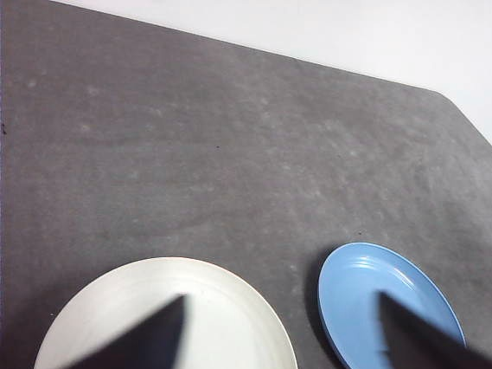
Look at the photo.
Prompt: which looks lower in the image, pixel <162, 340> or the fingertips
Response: pixel <162, 340>

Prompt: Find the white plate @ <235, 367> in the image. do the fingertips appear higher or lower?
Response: higher

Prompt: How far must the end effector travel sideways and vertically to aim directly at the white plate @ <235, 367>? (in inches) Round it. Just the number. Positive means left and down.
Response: 2, 7

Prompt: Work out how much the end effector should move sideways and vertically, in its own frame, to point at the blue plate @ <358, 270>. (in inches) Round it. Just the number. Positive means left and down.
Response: -4, 7

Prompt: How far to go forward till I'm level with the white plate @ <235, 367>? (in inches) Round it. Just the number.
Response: 7

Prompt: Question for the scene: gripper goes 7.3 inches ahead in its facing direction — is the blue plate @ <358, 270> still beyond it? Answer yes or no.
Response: yes

